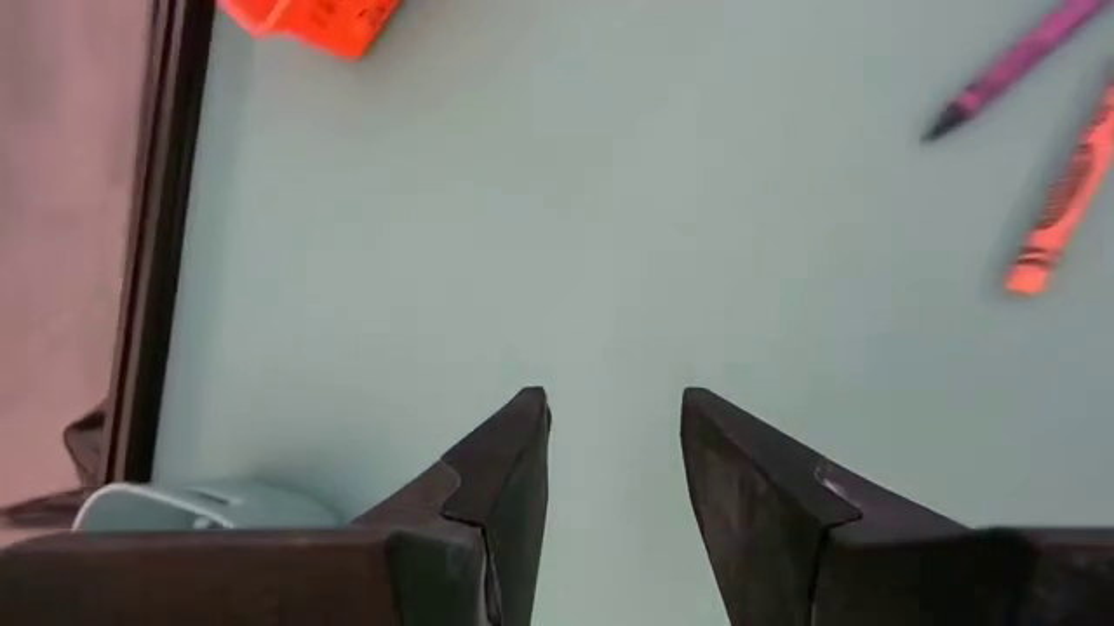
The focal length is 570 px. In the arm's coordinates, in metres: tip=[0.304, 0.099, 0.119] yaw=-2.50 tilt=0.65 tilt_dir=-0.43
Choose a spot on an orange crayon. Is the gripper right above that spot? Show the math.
Orange crayon: at (1073, 192)
Spot straight below the gripper: (695, 431)
Gap right in the picture ~ 0.131 m
Gap up in the picture ~ 0.079 m
Picture right, in the arm's axes = (cos(yaw), sin(yaw)) = (cos(-2.50), sin(-2.50)) = (-0.801, -0.598)
Picture up, in the arm's axes = (-sin(yaw), cos(yaw)) = (0.598, -0.801)
Move = gap right * picture right + gap up * picture up = 0.131 * (-0.801, -0.598) + 0.079 * (0.598, -0.801) = (-0.058, -0.142) m
New position = tip + move = (0.304, 0.099) + (-0.058, -0.142) = (0.246, -0.043) m
Length of the move = sqrt((-0.058)**2 + (-0.142)**2) = 0.153 m
Lined up (within 0.02 m)? 0.153 >= 0.02, so no
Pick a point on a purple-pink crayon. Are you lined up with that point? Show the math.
Purple-pink crayon: at (1031, 54)
Spot straight below the gripper: (695, 431)
Gap right in the picture ~ 0.125 m
Gap up in the picture ~ 0.131 m
Picture right, in the arm's axes = (cos(yaw), sin(yaw)) = (cos(-2.50), sin(-2.50)) = (-0.801, -0.598)
Picture up, in the arm's axes = (-sin(yaw), cos(yaw)) = (0.598, -0.801)
Move = gap right * picture right + gap up * picture up = 0.125 * (-0.801, -0.598) + 0.131 * (0.598, -0.801) = (-0.022, -0.180) m
New position = tip + move = (0.304, 0.099) + (-0.022, -0.180) = (0.282, -0.081) m
Length of the move = sqrt((-0.022)**2 + (-0.180)**2) = 0.181 m
Lined up (within 0.02 m)? 0.181 >= 0.02, so no
